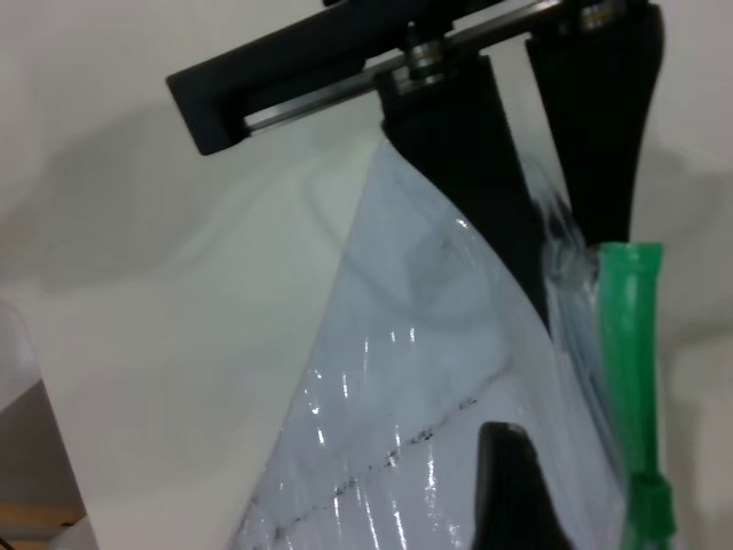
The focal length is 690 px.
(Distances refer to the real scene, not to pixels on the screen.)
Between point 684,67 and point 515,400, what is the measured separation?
155mm

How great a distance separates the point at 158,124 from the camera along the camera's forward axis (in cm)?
41.1

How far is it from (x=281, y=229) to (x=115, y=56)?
184 mm

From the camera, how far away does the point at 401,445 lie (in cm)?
29.4

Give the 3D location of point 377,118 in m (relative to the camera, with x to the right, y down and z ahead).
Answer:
(0.009, -0.081, 0.350)

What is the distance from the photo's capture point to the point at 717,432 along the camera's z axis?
0.25m

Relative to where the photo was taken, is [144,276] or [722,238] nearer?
[722,238]

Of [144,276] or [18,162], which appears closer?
[144,276]

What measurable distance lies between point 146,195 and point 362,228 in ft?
0.46

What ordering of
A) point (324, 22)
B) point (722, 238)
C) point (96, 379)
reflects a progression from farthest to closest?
point (96, 379)
point (722, 238)
point (324, 22)

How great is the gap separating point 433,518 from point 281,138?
20.7 cm

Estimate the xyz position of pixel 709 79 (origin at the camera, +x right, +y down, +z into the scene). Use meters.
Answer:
(0.142, -0.082, 0.286)

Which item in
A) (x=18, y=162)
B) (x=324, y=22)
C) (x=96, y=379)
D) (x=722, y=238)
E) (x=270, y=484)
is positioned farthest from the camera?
(x=18, y=162)

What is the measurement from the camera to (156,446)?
34.6cm

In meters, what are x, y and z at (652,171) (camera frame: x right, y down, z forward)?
(0.118, -0.044, 0.285)

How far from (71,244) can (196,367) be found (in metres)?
0.12

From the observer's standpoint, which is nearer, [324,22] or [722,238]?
[324,22]

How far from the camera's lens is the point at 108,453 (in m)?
0.36

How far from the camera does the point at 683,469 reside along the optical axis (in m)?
0.25

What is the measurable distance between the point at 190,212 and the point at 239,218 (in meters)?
0.03

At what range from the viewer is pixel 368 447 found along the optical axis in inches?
11.82

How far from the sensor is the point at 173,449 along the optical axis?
0.34 m

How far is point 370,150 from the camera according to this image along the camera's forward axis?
346 mm
